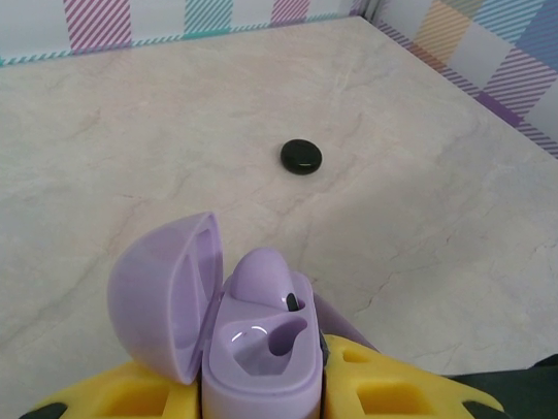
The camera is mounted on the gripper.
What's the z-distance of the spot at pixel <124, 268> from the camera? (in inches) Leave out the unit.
2.6
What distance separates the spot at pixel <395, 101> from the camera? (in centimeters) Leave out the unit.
62.9
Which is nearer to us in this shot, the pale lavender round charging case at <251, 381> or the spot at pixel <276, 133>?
pale lavender round charging case at <251, 381>
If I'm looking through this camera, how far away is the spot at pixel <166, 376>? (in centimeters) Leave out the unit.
6.4
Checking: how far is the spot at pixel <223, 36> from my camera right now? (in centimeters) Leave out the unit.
64.4
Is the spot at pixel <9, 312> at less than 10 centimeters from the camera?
No
